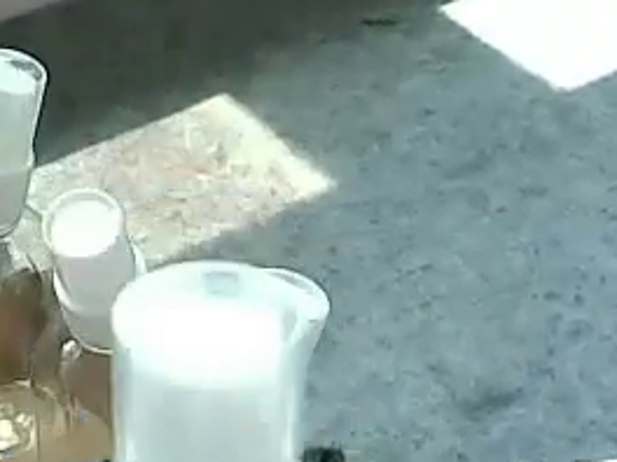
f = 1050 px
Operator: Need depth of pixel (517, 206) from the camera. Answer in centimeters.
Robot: 46.6
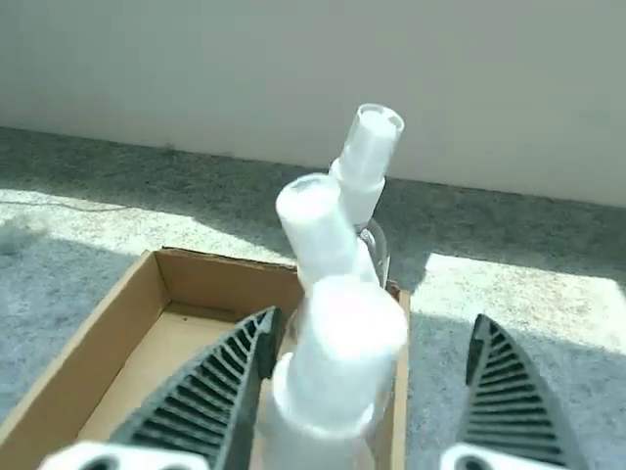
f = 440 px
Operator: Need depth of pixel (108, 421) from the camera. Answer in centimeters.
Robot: 21.5
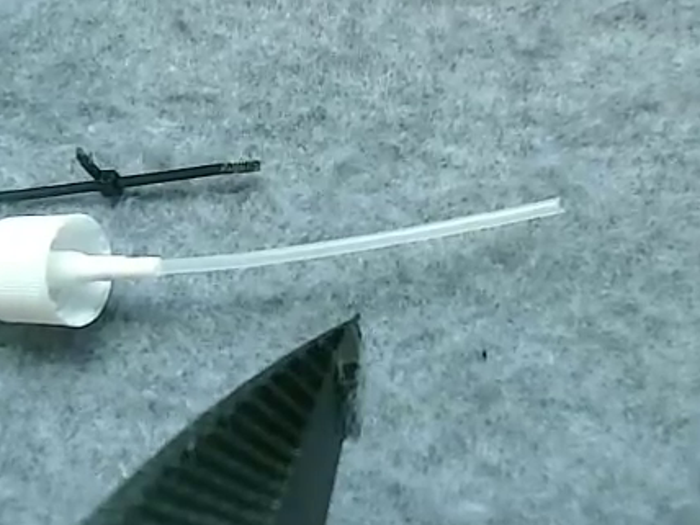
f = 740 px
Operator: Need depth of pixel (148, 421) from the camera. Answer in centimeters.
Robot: 15.6
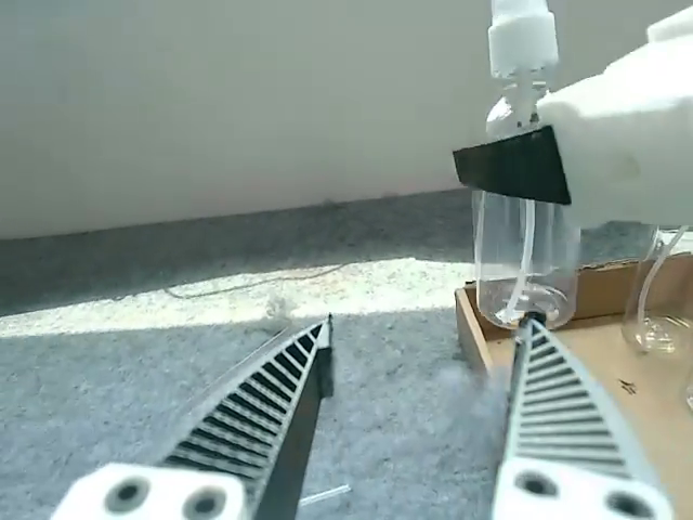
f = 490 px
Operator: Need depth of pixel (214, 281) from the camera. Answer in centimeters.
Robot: 40.6
